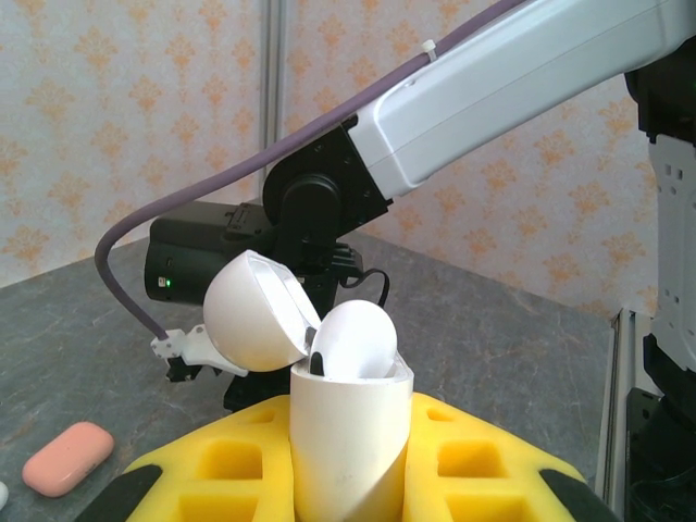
- Who's closer to the camera, the white charging case near 348,434 or the coral case near 70,457?
- The white charging case.
- From where this photo was taken, how far away is pixel 50,378, in centimetres? A rough figure will do. Don't use digits.
- Forty-three centimetres.
- Estimate the camera's range to pixel 454,218. Report lengths in centimetres. A rough figure will do. Don't use digits.
- Seventy-eight centimetres.
- Tell me the distance between the camera and pixel 301,421. Report lengths in centimetres. A rough figure will do. Don't use digits.
- Seven centimetres.
- is pixel 583,259 behind pixel 625,122 depth-wise
True or false?
- True.
- Report the depth value at pixel 474,246. Report lengths in centimetres. A rough figure will do. Don't use digits.
- Seventy-eight centimetres.
- How far off is pixel 298,460 from whoever took this picture, in centimetres? A rough figure will do. Don't use digits.
- Seven centimetres.
- Determine the distance from the coral case near 70,457 to the white charging case near 348,434. Report lengths in centimetres. A rough figure will do. Don't use digits.
- Thirty-seven centimetres.
